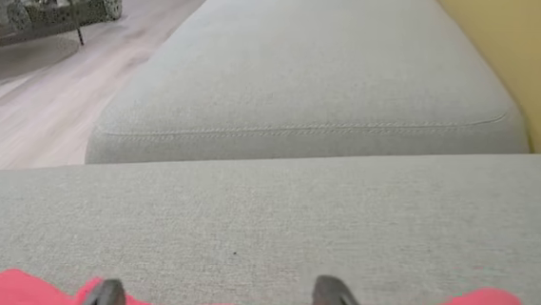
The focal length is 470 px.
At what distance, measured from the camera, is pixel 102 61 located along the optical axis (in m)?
2.215

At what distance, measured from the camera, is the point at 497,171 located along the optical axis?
0.373 m

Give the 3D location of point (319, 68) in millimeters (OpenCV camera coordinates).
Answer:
(62, -106, 661)

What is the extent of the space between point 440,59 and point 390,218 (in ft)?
1.452

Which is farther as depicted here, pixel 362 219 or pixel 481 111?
pixel 481 111

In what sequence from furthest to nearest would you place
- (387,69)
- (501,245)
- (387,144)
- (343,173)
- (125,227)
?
(387,69) → (387,144) → (343,173) → (125,227) → (501,245)

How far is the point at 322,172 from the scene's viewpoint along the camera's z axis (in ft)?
1.278

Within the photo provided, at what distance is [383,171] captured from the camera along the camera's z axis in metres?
0.386

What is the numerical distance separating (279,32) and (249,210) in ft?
1.730

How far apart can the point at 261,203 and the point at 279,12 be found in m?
0.670

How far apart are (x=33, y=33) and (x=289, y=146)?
8.113 feet

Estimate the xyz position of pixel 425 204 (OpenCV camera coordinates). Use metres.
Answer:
(0.103, 0.036, 0.328)

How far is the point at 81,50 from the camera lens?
2.447 m

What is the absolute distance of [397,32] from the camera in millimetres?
797

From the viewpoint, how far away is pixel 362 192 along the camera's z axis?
350 mm

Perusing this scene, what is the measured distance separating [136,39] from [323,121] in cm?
215.3

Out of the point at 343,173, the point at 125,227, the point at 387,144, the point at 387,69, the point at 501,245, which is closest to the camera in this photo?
the point at 501,245

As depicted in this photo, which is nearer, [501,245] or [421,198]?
[501,245]

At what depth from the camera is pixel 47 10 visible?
2.805 m

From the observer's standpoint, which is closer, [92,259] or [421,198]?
[92,259]

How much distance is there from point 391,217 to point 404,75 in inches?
13.97

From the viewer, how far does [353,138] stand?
569mm

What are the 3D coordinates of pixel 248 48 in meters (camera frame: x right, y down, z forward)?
(-0.035, -0.153, 0.757)
